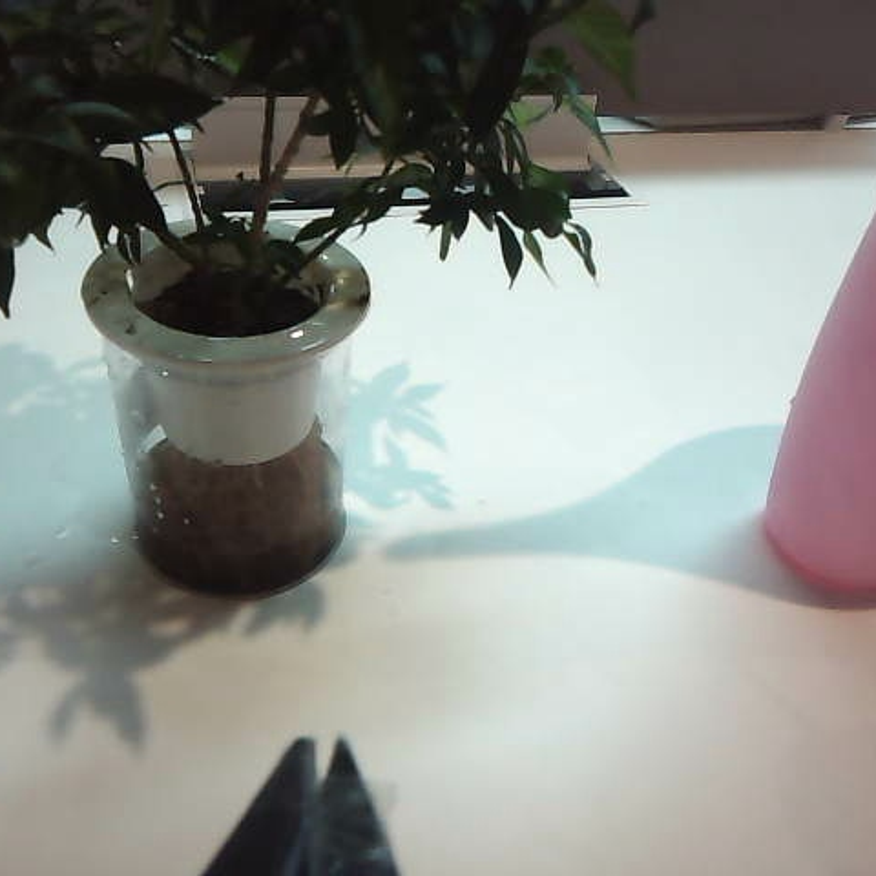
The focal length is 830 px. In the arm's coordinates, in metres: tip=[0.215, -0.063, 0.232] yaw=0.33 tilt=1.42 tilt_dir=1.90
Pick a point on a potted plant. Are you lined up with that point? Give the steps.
Potted plant: at (48, 99)
Going straight down, the gripper lands: below the image
Gap right in the image ≈ -0.078 m
Gap up in the image ≈ 0.151 m
Image right, in the arm's axes = (cos(yaw), sin(yaw)) = (cos(0.33), sin(0.33)) = (0.946, 0.324)
Image up, in the arm's axes = (-sin(yaw), cos(yaw)) = (-0.324, 0.946)
Move = gap right × image right + gap up × image up = -0.078 × (0.946, 0.324) + 0.151 × (-0.324, 0.946) = (-0.123, 0.118) m
Target = tip + move = (0.215, -0.063) + (-0.123, 0.118) = (0.092, 0.055) m
Length of the move = √((-0.123)² + 0.118²) = 0.170 m
Lined up (within 0.02 m)? 0.170 ≥ 0.02, so no
